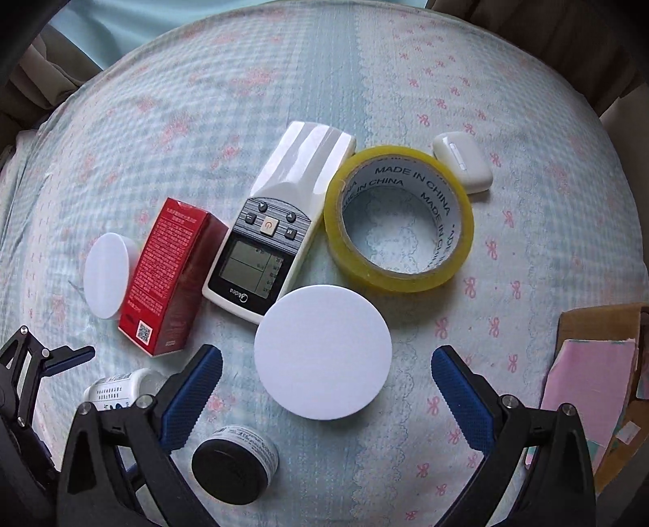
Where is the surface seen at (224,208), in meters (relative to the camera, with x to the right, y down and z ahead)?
(-0.079, -0.054, 0.180)

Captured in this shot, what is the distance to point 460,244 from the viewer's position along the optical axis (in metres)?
0.135

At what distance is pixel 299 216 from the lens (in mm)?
160

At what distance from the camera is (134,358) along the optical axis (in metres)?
0.165

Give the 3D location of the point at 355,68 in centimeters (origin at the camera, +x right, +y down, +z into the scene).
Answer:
(3.3, -22.5, 19.6)

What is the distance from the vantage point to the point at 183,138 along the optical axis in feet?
0.625

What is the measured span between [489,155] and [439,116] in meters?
0.061

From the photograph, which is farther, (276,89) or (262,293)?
(276,89)

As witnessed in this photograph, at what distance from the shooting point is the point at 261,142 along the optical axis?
18.5 cm

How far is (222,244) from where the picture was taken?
0.160 meters

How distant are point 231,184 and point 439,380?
0.195 m

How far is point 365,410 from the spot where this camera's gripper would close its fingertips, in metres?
0.070

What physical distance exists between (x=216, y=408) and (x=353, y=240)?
0.165 metres

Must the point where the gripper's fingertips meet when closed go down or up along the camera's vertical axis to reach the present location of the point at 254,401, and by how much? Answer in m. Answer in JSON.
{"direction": "down", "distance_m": 0.054}

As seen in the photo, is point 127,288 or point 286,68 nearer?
point 127,288

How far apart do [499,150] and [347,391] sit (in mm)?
252

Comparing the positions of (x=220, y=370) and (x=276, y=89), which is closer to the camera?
(x=220, y=370)

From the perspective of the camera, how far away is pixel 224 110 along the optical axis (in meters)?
0.193

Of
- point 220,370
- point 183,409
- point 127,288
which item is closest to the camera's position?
point 183,409

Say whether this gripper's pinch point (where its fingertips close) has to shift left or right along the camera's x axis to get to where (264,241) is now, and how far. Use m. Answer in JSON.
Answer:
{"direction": "left", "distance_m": 0.041}

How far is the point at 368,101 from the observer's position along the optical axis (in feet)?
0.621

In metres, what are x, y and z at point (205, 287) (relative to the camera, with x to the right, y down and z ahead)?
(-0.081, 0.007, 0.156)

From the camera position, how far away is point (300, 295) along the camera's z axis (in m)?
0.119

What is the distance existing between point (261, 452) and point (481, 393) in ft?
0.456

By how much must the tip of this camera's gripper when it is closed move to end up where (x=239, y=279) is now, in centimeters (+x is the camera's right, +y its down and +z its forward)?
(-5.7, -3.5, 2.7)

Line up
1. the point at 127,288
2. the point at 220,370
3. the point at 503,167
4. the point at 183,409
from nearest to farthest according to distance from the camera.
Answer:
1. the point at 183,409
2. the point at 220,370
3. the point at 127,288
4. the point at 503,167

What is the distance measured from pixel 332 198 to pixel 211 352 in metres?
0.105
